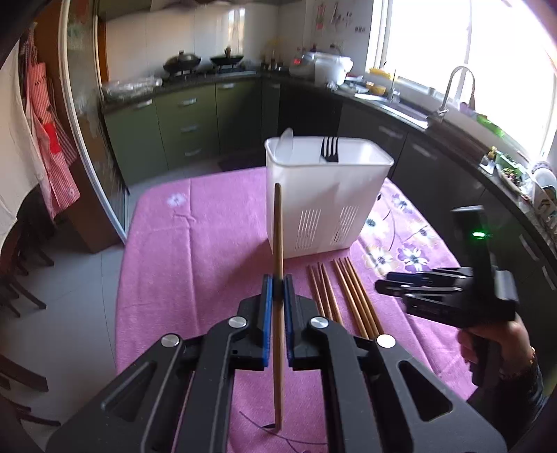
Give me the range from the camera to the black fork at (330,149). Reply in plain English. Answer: Close to 25.1 centimeters.
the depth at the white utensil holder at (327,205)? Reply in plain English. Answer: I'd say 24.3 centimeters.
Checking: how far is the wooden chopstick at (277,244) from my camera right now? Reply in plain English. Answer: 14.5 centimeters or so.
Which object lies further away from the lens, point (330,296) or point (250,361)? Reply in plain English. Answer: The more distant is point (330,296).
